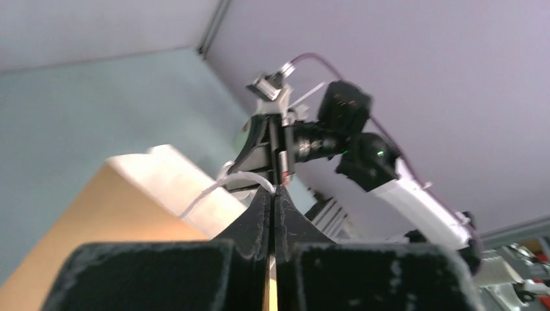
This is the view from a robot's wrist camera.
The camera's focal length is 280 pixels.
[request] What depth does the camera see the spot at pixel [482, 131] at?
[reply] 25.8 inches
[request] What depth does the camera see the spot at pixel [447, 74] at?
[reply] 25.6 inches
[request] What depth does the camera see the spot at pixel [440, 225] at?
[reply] 17.1 inches
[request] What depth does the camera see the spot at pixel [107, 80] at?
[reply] 29.5 inches
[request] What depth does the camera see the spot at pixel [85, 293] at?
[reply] 1.2 inches
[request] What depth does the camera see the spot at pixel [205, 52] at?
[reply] 41.6 inches
